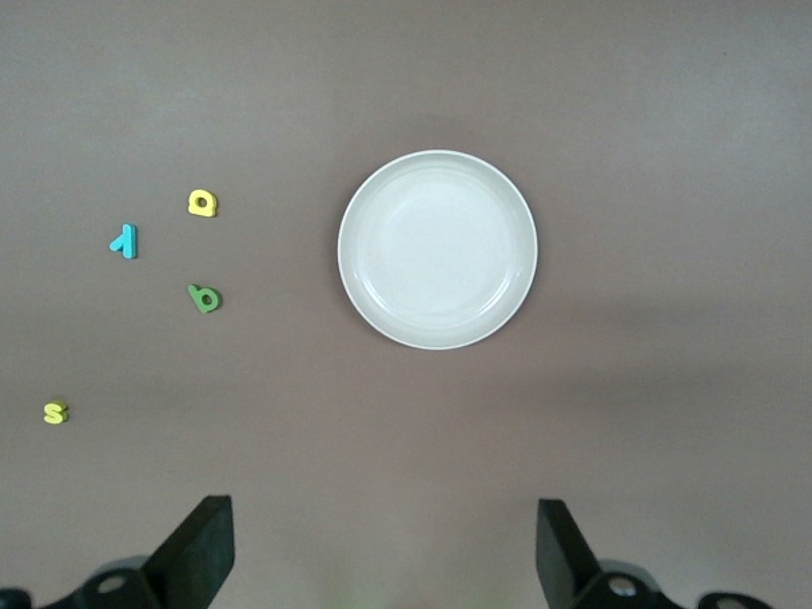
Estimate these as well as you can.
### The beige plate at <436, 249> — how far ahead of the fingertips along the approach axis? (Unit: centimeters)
38.1 cm

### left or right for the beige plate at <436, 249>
right

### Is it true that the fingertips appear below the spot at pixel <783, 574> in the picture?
no

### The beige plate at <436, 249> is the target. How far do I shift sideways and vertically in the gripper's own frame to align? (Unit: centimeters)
right 2.7 cm, then up 9.2 cm

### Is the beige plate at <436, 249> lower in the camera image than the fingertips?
no

